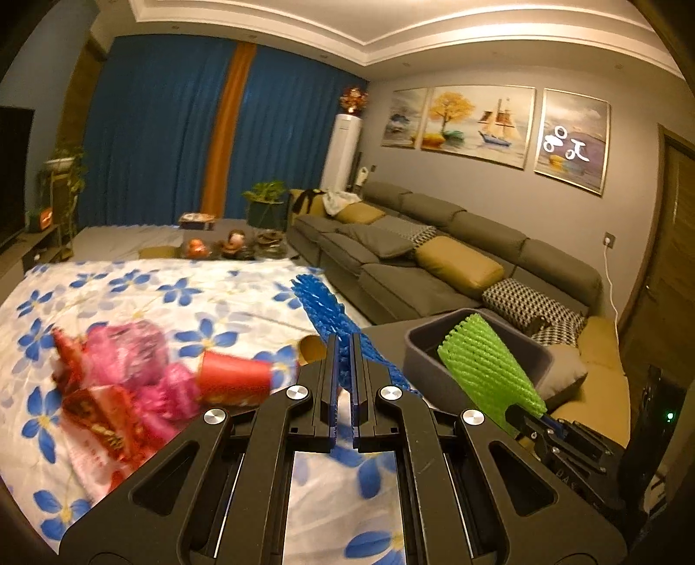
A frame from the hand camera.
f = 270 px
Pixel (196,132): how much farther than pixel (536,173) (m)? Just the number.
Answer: 0.83
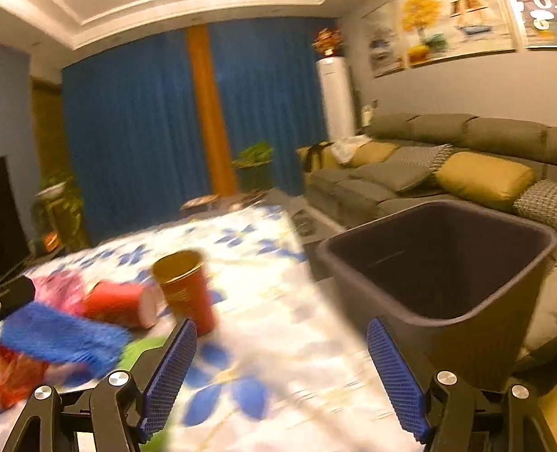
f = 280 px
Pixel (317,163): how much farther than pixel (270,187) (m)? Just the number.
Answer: 1.30
